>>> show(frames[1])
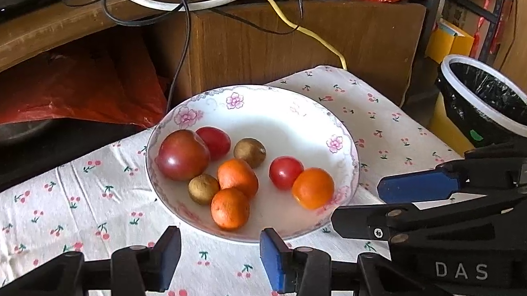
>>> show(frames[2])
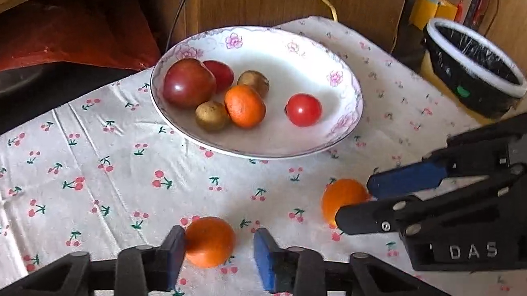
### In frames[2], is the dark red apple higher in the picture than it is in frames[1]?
yes

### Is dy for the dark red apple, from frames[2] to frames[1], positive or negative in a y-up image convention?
negative

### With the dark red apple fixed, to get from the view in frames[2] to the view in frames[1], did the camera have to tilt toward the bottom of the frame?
no

